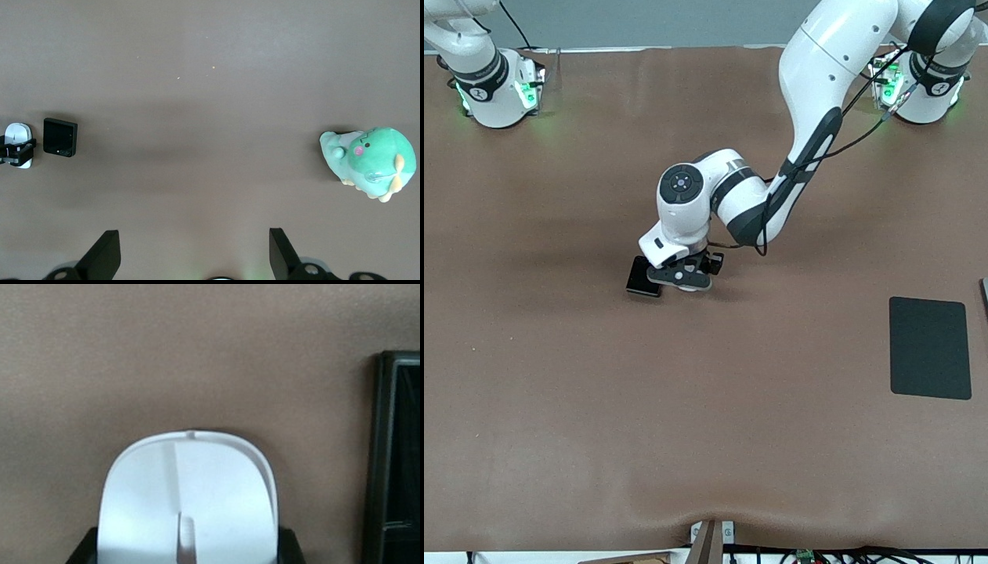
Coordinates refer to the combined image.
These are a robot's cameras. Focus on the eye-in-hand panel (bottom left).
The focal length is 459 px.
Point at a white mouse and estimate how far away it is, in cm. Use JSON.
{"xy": [185, 555], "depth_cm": 13.4}
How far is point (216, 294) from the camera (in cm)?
14.3
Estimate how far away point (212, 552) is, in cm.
13.4
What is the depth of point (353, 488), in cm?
14.9
